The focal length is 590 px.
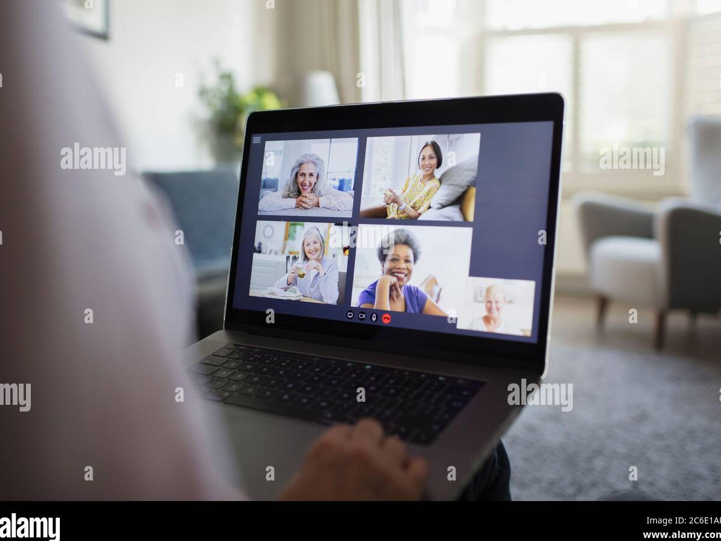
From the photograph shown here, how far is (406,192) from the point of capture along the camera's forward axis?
688mm

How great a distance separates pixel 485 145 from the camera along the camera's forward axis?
66 cm

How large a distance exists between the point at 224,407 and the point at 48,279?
0.34 m

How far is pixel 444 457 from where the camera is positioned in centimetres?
45

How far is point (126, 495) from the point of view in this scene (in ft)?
0.86

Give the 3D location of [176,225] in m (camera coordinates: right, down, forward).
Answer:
(-0.72, -0.18, 2.31)

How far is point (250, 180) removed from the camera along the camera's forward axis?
790 millimetres

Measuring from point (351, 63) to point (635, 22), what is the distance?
6.11 feet

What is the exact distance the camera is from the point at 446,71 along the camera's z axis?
399 centimetres

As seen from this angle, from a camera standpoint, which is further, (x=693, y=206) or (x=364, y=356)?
(x=693, y=206)

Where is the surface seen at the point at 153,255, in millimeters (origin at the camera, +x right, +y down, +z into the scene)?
(-93, -7, 267)

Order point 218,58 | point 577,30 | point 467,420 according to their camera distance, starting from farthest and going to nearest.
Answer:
point 577,30, point 218,58, point 467,420

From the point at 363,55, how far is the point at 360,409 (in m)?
2.81

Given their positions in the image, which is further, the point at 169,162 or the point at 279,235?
the point at 169,162

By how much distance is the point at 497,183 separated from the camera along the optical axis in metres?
0.65

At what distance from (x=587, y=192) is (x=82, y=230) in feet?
13.2

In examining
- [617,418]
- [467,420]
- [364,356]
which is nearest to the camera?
[467,420]

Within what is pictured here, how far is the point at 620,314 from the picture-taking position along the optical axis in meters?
3.50

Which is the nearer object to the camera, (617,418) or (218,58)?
(617,418)

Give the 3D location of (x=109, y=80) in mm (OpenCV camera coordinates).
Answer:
(-1007, -764, 2366)

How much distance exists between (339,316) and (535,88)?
11.5 ft

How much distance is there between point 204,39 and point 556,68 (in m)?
2.25

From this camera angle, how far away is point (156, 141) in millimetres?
2732
